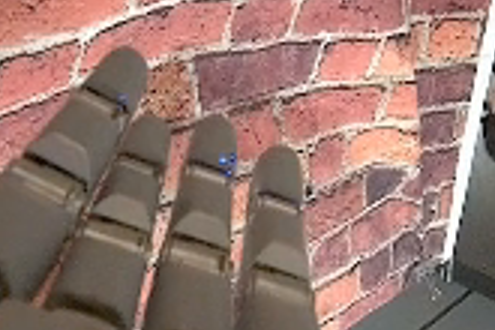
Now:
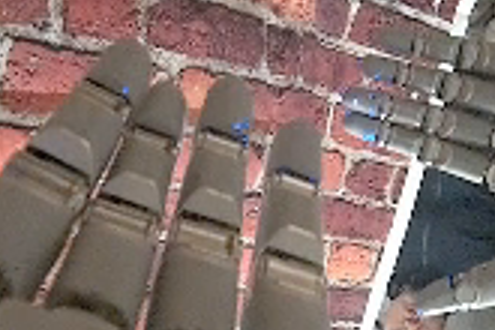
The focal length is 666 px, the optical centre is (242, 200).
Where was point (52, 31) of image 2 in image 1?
out of view
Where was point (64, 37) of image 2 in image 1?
out of view
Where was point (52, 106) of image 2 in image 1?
out of view
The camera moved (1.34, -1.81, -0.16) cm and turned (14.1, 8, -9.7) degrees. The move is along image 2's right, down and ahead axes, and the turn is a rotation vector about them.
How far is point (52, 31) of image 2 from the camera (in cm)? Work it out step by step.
In image 1: out of view, so can't triangulate
Depth by eye ≈ 60.0 cm
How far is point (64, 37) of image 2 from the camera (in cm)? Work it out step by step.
In image 1: out of view, so can't triangulate
Depth by eye ≈ 61.1 cm
